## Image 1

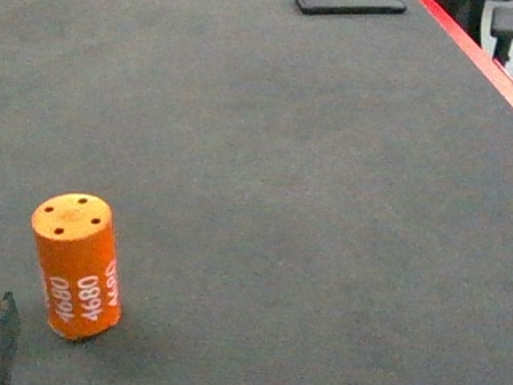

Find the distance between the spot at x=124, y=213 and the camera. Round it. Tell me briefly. Estimated at 51 cm.
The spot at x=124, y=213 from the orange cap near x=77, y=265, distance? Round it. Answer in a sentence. My estimate is 16 cm.
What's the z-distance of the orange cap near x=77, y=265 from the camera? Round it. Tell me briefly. Looks like 35 cm.
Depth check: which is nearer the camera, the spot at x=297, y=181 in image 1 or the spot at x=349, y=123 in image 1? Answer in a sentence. It's the spot at x=297, y=181 in image 1.
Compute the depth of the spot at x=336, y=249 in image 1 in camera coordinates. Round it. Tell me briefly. Estimated at 48 cm.
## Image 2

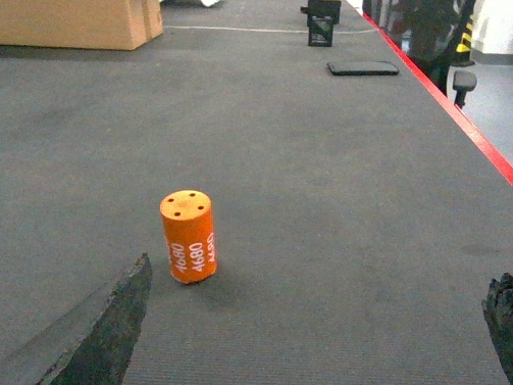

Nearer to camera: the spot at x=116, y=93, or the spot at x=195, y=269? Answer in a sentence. The spot at x=195, y=269 is nearer.
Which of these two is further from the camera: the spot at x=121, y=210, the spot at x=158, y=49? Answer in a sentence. I think the spot at x=158, y=49.
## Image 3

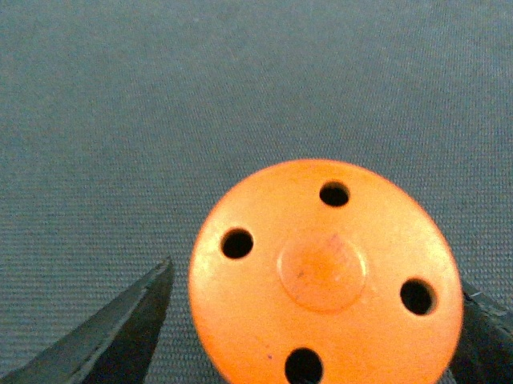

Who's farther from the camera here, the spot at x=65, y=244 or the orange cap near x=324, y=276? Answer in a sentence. That's the spot at x=65, y=244.
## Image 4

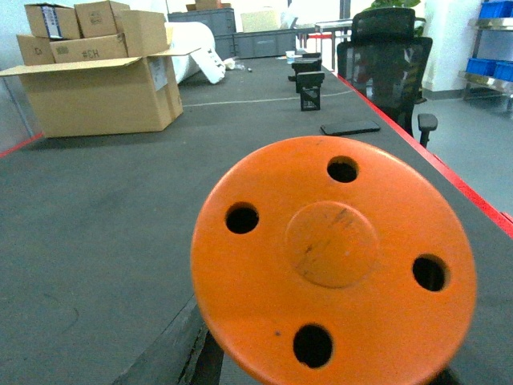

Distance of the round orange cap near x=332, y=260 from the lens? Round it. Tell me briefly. Looks like 7 cm.
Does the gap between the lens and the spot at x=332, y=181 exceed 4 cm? Yep.
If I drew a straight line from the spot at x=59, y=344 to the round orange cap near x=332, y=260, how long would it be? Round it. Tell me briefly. Around 45 cm.
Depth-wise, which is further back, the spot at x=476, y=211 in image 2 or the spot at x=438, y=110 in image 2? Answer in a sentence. I think the spot at x=438, y=110 in image 2.
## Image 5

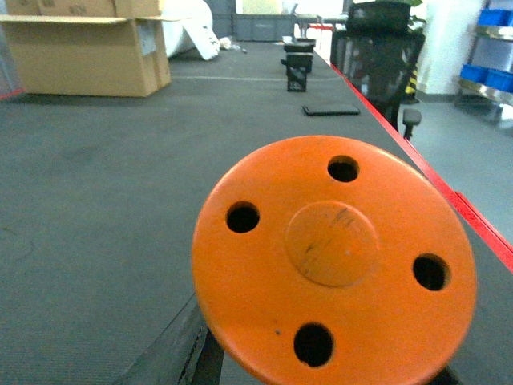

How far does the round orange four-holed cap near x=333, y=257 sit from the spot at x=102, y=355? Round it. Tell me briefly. roughly 33 cm
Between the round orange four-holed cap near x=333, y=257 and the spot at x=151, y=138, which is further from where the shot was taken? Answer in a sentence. The spot at x=151, y=138, it's more distant.
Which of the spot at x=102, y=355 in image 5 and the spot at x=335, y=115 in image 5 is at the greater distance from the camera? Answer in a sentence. The spot at x=335, y=115 in image 5 sits farther back.
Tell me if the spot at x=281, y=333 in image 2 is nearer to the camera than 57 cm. Yep.
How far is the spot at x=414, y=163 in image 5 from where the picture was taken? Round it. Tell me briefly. Close to 70 cm.
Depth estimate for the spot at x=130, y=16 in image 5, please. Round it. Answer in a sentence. I'd say 101 cm.
